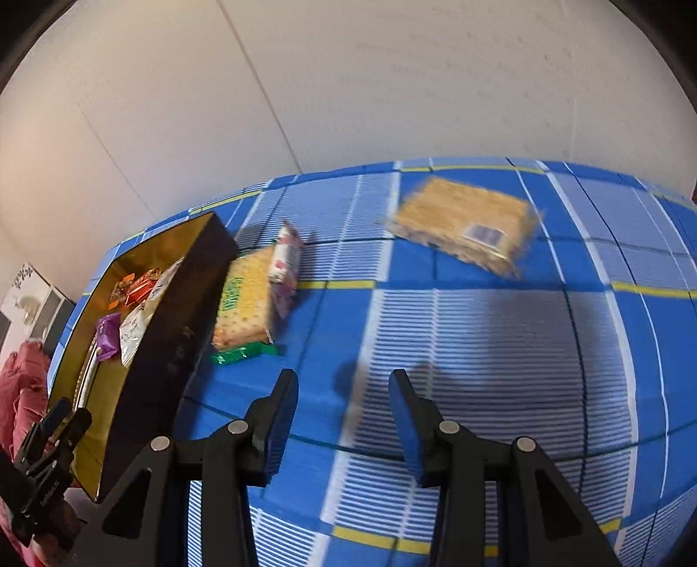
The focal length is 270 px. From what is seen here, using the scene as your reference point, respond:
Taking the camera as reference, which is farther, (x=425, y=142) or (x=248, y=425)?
(x=425, y=142)

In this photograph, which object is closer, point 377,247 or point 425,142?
point 377,247

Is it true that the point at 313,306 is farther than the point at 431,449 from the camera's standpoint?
Yes

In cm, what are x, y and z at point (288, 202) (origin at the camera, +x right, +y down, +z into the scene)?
(-6.3, -11.6, 28.7)

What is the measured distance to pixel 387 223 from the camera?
8.62 inches

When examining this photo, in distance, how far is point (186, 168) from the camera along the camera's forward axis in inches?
14.54

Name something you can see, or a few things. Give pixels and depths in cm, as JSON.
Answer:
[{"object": "cracker pack", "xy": [466, 227], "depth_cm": 16.1}, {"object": "green packet", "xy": [242, 354], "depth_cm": 17.7}, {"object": "yellow cracker packet", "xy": [244, 301], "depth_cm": 18.9}, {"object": "pink-and-white packet", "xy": [285, 262], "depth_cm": 19.2}]

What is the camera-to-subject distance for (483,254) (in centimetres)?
15.3

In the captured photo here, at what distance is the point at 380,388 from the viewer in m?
0.141

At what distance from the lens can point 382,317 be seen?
0.168m

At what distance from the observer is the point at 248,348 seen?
17.6 cm

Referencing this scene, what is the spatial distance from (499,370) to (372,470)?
0.278ft

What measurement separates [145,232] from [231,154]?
0.943ft

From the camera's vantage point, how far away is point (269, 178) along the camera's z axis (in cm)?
37.5

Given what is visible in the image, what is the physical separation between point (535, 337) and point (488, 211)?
0.094 metres

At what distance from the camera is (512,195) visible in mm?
195

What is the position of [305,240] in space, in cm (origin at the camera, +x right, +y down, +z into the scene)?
(-3.4, -5.9, 23.9)

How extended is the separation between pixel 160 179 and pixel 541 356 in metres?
0.607
